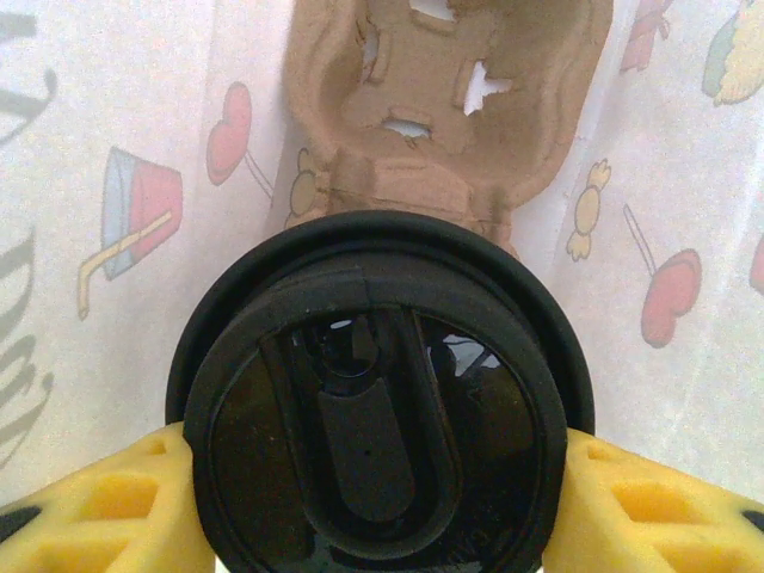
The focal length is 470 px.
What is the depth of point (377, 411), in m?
0.08
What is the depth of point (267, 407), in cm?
7.9
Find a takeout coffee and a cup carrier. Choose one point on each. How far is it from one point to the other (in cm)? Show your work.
Takeout coffee: pixel (376, 358), depth ≈ 7.9 cm
Cup carrier: pixel (443, 119), depth ≈ 18.7 cm
Offset across the image ≈ 8.2 cm
Depth offset = 18.7 - 7.9 = 10.8 cm
Straight-line distance = √(offset across the image² + depth offset²) = √(8.2² + 10.8²) = 13.6 cm
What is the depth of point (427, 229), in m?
0.09
